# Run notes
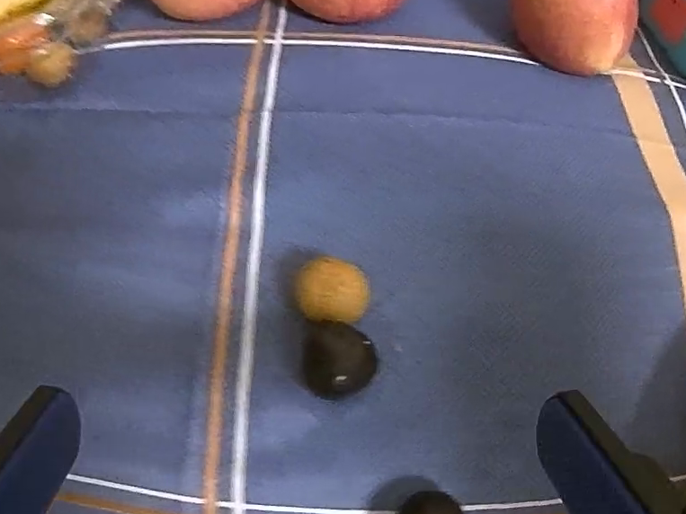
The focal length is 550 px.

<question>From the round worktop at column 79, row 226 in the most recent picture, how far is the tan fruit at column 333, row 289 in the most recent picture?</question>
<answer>114mm</answer>
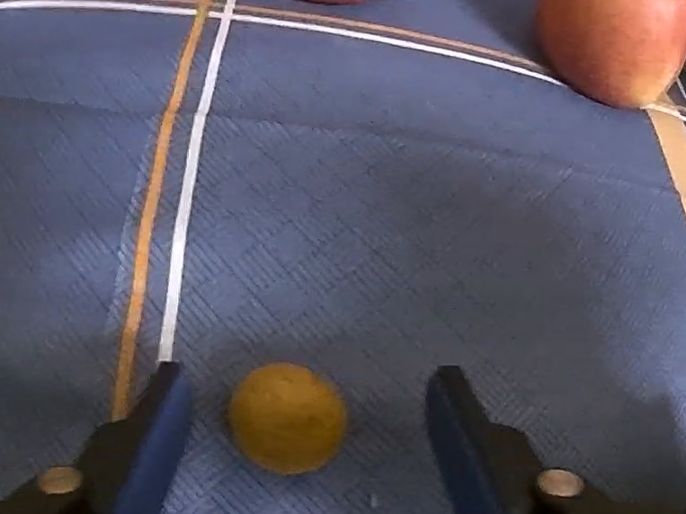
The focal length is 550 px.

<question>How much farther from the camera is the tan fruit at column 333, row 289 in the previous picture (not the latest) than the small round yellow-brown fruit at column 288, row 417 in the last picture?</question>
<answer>79mm</answer>
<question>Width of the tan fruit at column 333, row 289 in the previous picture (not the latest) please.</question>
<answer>28mm</answer>
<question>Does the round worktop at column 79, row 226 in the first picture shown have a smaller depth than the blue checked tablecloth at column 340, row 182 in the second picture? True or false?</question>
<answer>False</answer>
